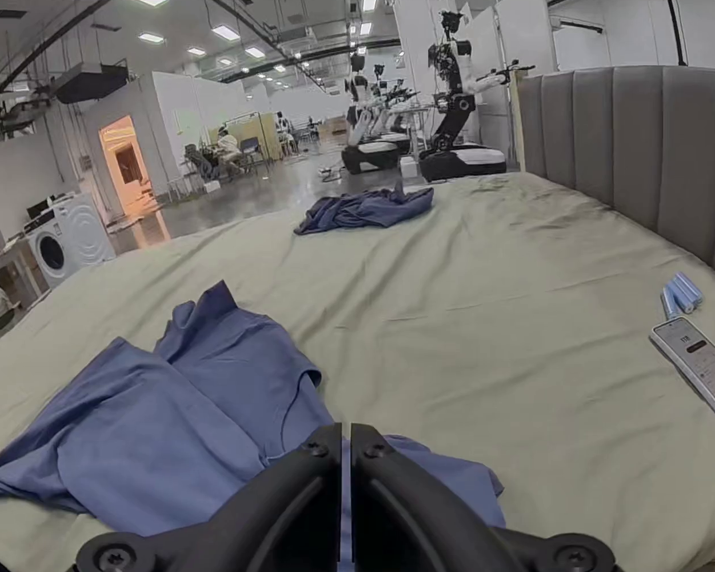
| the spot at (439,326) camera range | 401 millimeters |
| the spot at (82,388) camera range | 378 millimeters |
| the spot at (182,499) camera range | 217 millimeters |
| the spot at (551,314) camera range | 375 millimeters |
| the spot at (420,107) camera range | 3599 millimeters |
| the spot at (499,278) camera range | 471 millimeters |
